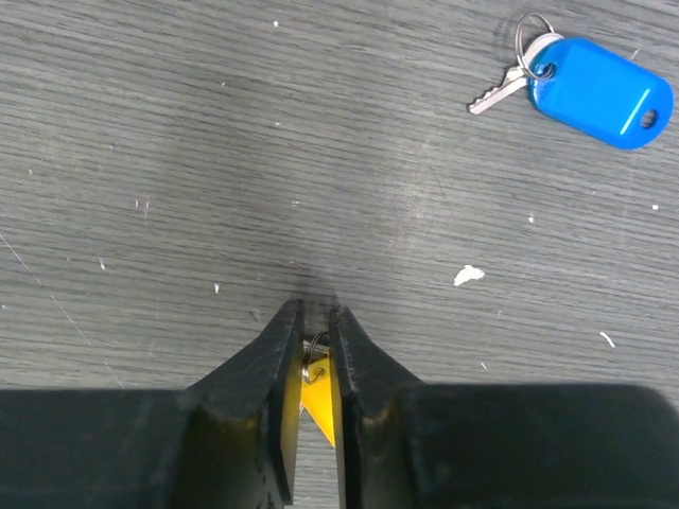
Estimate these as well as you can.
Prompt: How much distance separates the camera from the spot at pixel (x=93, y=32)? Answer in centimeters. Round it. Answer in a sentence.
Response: The distance between the lens and the spot at pixel (x=93, y=32) is 12cm.

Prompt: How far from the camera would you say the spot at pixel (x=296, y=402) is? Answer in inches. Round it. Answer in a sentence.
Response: Relative to the camera, the spot at pixel (x=296, y=402) sits at a depth of 5in.

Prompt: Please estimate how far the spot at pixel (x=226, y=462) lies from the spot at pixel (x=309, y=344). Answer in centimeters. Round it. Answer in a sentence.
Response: The distance separating the spot at pixel (x=226, y=462) and the spot at pixel (x=309, y=344) is roughly 10cm.

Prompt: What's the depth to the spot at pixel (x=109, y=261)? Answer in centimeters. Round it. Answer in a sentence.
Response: The distance from the camera to the spot at pixel (x=109, y=261) is 14cm.

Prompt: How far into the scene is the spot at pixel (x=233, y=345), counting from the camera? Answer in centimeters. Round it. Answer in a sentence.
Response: The spot at pixel (x=233, y=345) is at a depth of 15cm.

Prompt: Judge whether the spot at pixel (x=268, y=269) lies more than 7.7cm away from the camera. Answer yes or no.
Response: yes

